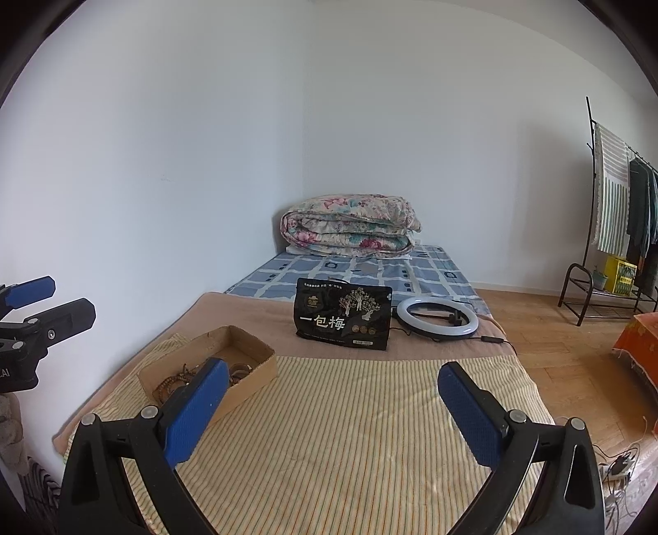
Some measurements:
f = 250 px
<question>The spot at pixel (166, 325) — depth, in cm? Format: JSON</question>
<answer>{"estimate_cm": 65.0}</answer>
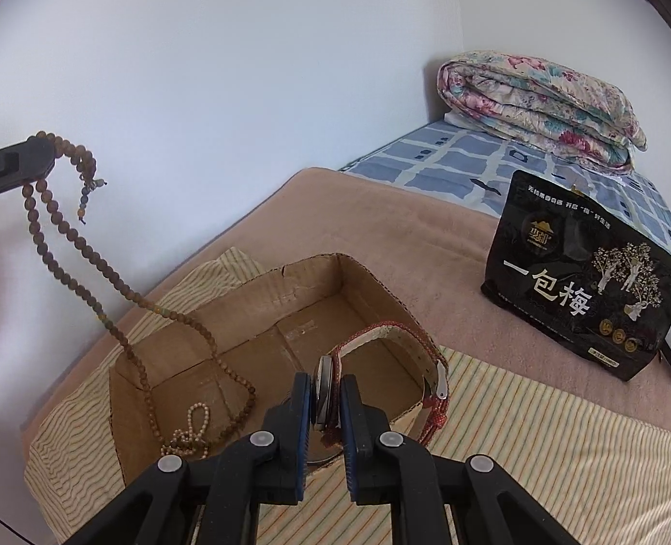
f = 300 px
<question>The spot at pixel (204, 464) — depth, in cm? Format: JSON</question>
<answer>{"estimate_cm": 6.2}</answer>
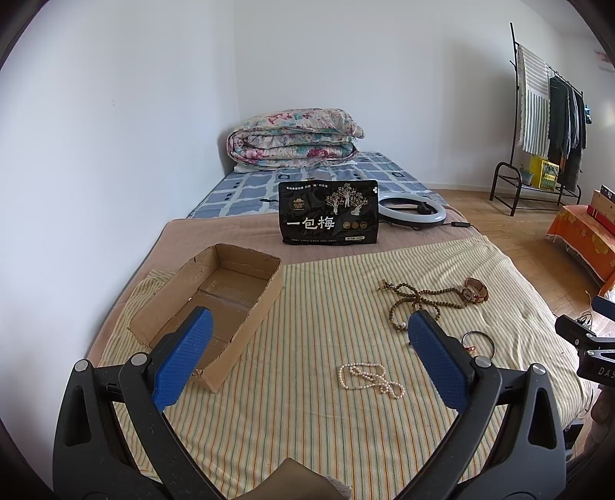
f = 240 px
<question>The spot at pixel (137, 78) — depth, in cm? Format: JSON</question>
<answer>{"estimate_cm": 41.4}</answer>
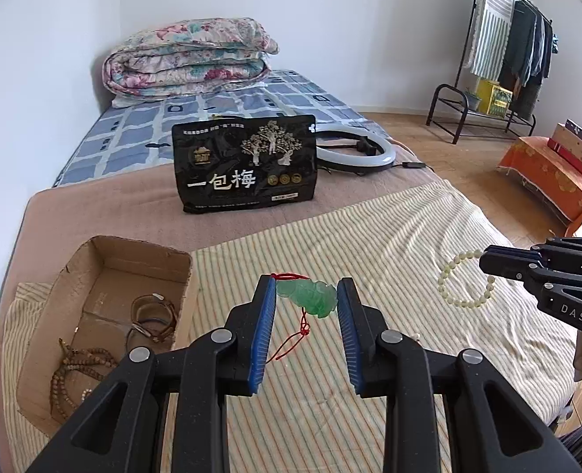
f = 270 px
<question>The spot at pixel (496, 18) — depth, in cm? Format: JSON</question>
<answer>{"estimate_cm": 103.9}</answer>
